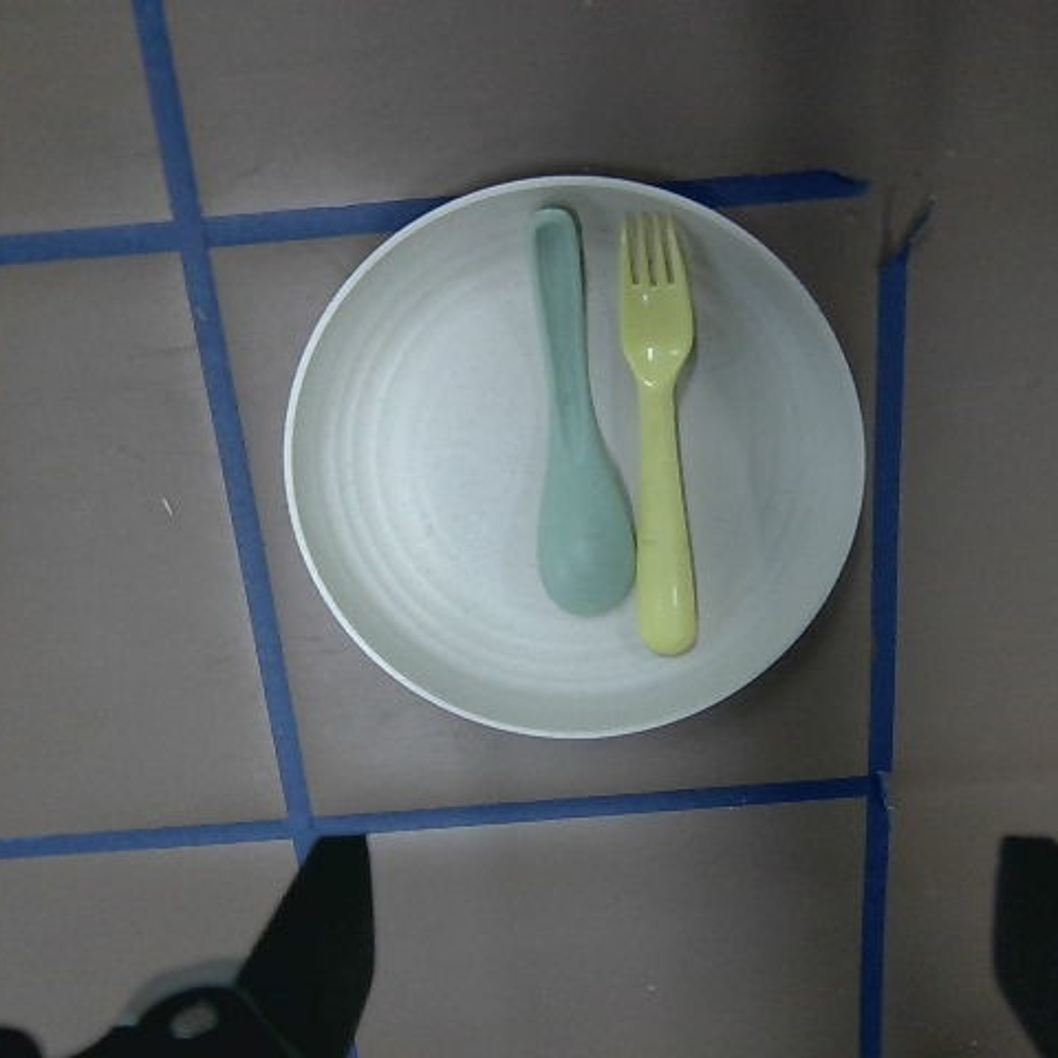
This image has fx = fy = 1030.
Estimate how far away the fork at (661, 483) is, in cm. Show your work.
Actual size ~ 16.1 cm
Edge pixels: (654, 214), (667, 652)
Apparent size = sqrt((667 - 654)**2 + (652 - 214)**2) = 438 px
Distance from the camera = focal length * actual size / apparent size = 1030 * 16.1 / 438 = 37.9 cm
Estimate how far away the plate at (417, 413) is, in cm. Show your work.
Actual size ~ 20.5 cm
Edge pixels: (285, 457), (862, 457)
Apparent size = 862 - 285 = 577 px
Distance from the camera = focal length * actual size / apparent size = 1030 * 20.5 / 577 = 36.6 cm
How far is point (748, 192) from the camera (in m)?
0.354
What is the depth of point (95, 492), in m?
0.381
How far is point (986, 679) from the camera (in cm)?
42.0
